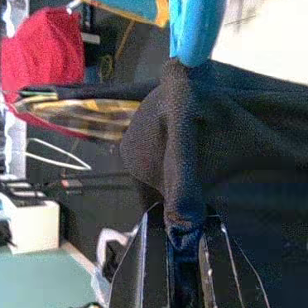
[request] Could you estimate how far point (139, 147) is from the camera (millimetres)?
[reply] Roughly 97 millimetres from the viewpoint.
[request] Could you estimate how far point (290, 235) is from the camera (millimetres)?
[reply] Roughly 131 millimetres from the viewpoint.
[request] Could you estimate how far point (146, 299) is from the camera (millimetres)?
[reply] Roughly 64 millimetres from the viewpoint.
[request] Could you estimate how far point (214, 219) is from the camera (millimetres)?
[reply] Roughly 87 millimetres from the viewpoint.
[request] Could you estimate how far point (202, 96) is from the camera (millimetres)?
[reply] Roughly 89 millimetres from the viewpoint.
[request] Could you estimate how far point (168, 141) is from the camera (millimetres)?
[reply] Roughly 86 millimetres from the viewpoint.
